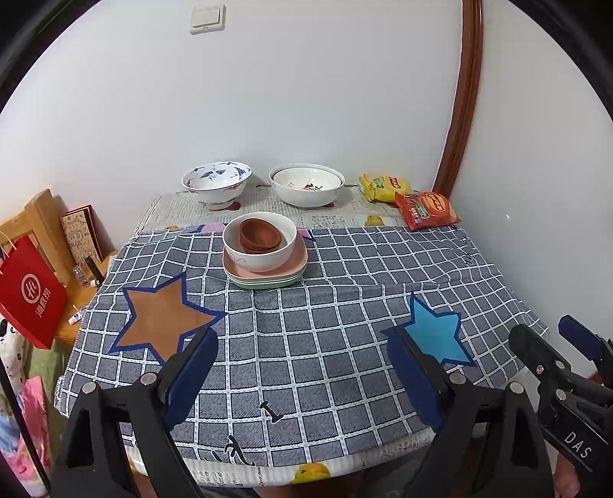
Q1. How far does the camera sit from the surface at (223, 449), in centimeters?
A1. 19.9 cm

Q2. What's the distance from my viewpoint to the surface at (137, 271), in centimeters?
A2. 37.6 cm

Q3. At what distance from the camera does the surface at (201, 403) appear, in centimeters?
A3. 23.7 cm

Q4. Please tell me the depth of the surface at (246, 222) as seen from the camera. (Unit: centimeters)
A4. 39.2 cm

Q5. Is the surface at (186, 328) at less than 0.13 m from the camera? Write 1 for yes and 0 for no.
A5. 0

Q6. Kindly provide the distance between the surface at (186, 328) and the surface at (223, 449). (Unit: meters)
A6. 0.179 m

